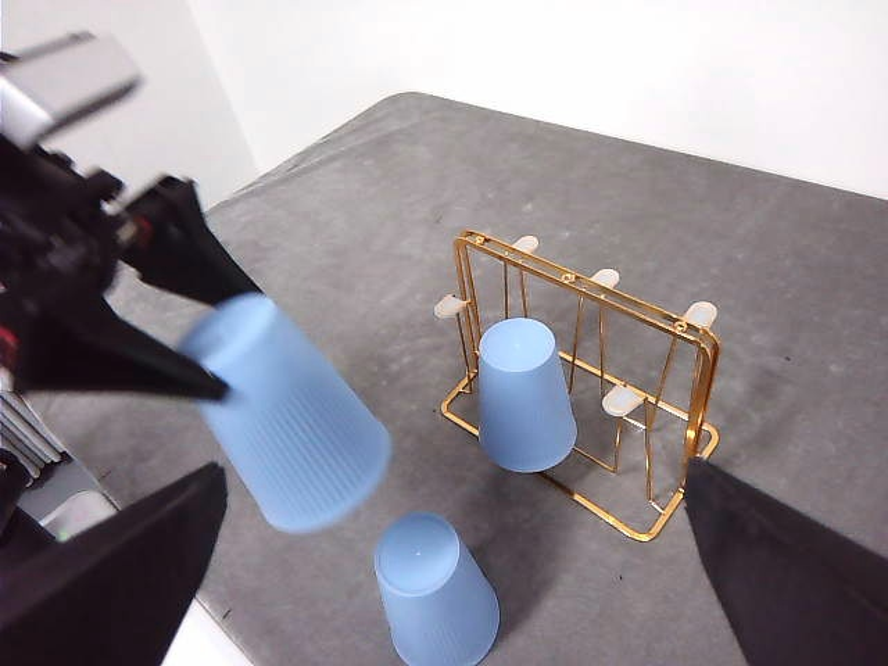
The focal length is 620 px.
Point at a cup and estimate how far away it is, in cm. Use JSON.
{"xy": [303, 443], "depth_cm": 28.4}
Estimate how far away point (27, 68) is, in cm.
23.9
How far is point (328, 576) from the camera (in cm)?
51.1
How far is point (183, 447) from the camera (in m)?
0.631
